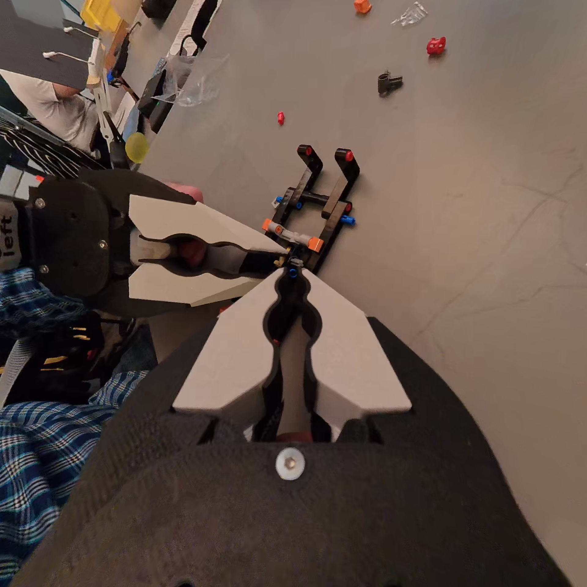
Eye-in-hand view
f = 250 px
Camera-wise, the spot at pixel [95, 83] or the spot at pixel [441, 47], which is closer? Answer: The spot at pixel [441, 47]
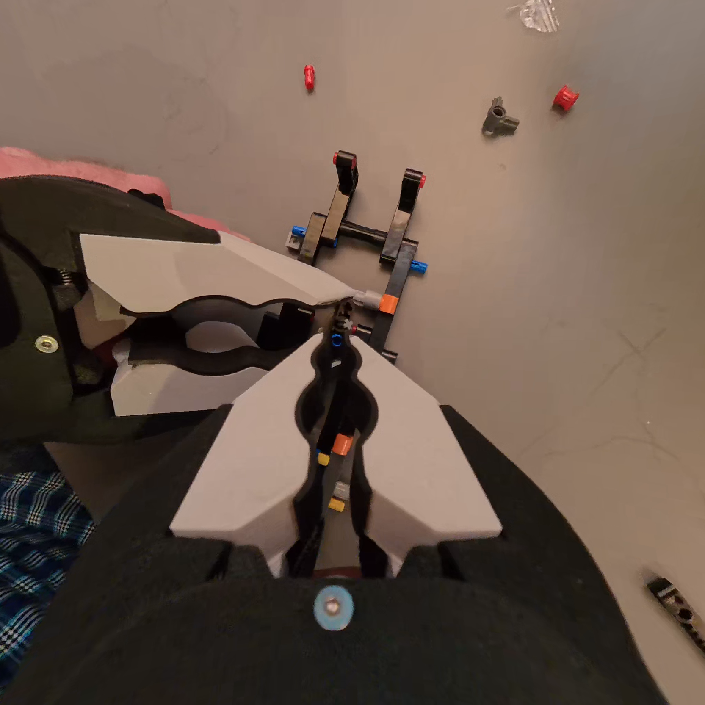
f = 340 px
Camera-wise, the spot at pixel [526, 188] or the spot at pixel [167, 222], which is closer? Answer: The spot at pixel [167, 222]
